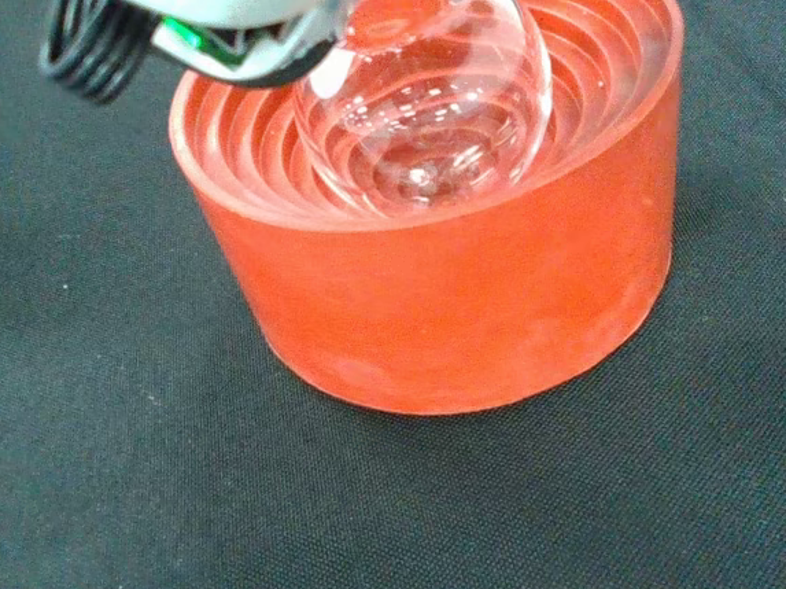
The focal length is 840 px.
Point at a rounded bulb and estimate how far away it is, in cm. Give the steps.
Position in the image: (424, 111)
Endpoints: (295, 109), (548, 61)
Apparent span = sqrt((548 - 295)^2 + (109 - 61)^2) = 258 px
True span: about 4.9 cm
Depth = focal length * true span / apparent span = 840 * 4.9 / 258 = 16.0 cm
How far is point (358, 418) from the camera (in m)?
0.167
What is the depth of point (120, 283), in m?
0.207
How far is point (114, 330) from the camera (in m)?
0.197
